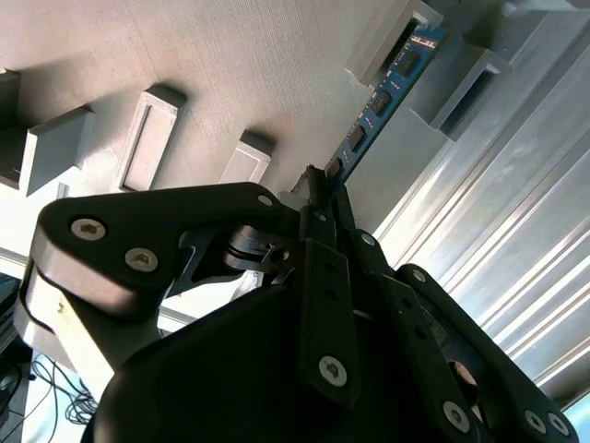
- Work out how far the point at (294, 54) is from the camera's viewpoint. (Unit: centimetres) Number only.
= 16.2
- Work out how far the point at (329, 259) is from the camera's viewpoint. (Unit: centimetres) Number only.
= 9.9
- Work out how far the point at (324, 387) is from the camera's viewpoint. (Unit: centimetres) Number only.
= 6.2
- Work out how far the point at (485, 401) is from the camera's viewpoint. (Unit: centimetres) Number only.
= 9.1
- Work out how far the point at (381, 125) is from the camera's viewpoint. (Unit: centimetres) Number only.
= 13.5
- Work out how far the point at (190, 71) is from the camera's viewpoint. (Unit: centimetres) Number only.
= 16.6
